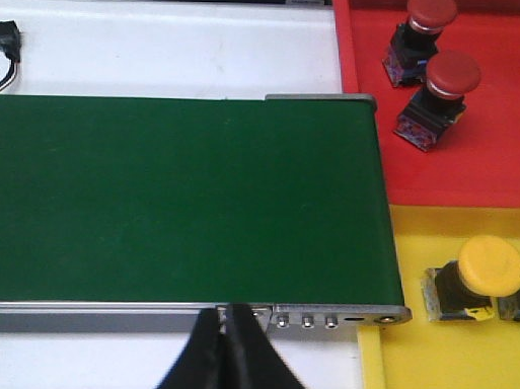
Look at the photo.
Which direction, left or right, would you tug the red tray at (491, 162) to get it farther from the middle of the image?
right
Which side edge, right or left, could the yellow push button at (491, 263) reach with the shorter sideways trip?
right
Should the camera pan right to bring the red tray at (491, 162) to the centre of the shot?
yes
